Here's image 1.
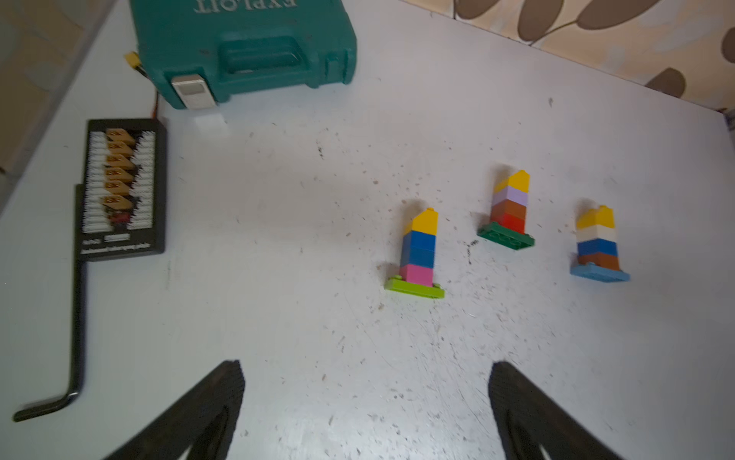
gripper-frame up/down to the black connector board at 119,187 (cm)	0.9 up
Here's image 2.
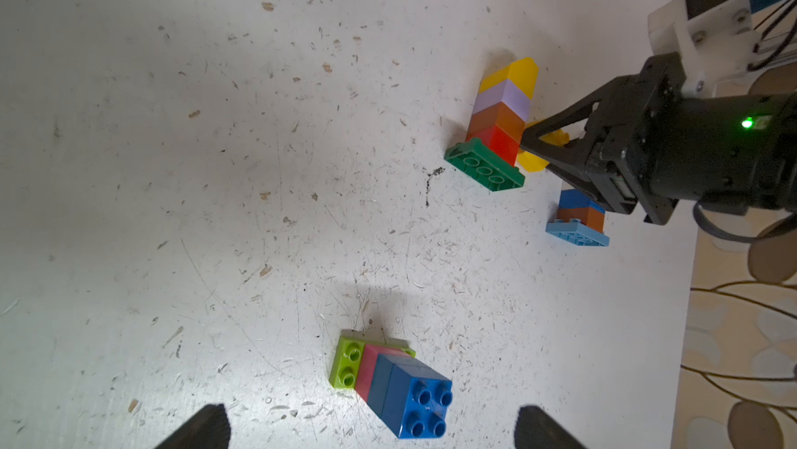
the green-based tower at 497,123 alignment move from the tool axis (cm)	9.9 to the right and 6.8 up
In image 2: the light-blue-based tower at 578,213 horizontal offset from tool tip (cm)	21.2 to the right
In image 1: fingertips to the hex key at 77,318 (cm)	31.6
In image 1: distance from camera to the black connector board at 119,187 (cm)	25.6
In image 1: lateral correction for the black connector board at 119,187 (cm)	24.7 to the left
